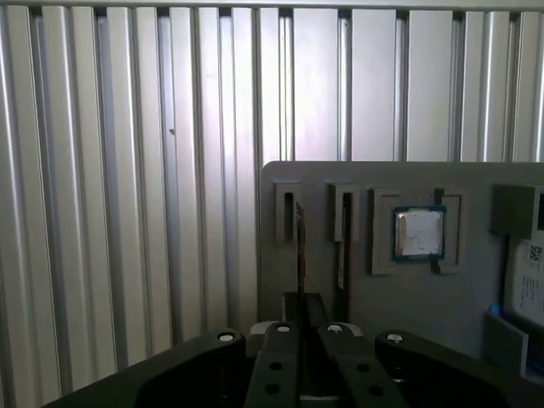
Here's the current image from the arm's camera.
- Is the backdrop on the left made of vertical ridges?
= Yes, it is covered in vertical ridges.
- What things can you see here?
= Ridged silvery wall, grey panel with holders, square chip, black gripper, labelled item at the right edge
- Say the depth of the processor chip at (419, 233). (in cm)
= 22.5
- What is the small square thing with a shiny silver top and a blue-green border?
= A processor chip
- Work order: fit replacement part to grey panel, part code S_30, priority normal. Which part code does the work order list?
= S_30
